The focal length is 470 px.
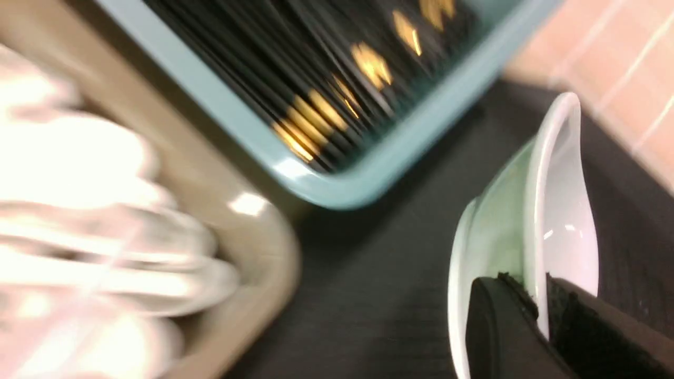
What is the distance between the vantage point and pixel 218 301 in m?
0.29

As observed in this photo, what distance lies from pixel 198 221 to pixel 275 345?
9.8 centimetres

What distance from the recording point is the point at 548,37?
1.334 feet

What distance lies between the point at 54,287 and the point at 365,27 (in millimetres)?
262

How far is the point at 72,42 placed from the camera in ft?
0.84

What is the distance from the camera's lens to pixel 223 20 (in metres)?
0.34

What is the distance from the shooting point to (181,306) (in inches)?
10.94

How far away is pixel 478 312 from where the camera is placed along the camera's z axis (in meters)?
0.10

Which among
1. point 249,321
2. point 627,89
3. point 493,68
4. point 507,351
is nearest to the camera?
point 507,351

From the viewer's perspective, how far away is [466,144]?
1.221 ft

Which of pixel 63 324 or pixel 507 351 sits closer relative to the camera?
pixel 507 351

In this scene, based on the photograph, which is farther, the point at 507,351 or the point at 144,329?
the point at 144,329

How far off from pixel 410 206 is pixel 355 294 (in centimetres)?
7.8

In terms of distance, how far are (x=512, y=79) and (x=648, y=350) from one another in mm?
340

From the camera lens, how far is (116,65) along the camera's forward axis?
0.24m

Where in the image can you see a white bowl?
(558, 210)

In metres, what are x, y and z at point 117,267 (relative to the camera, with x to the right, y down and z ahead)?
(-0.126, 0.041, 0.271)

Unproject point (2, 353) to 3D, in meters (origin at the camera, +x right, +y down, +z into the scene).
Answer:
(-0.182, 0.086, 0.257)
